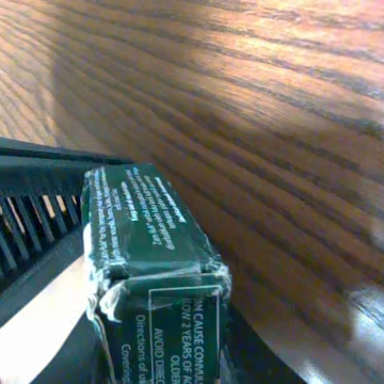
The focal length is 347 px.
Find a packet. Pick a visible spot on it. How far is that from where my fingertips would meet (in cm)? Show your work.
Where the fingertips would meet: pixel (151, 317), depth ≈ 9.5 cm
Packet: pixel (150, 268), depth ≈ 6.7 cm
Forward = object depth − fingertip depth = 6.7 − 9.5 = -2.8 cm
Right of the fingertips ≈ 0.0 cm
Down from the fingertips ≈ -2.0 cm
Straight-line distance = √(forward² + right² + down²) = √((-2.8)² + 0.0² + (-2.0)²) = 3.4 cm
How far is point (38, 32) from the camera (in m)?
0.185
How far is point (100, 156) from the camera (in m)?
0.122
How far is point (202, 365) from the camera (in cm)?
7.0
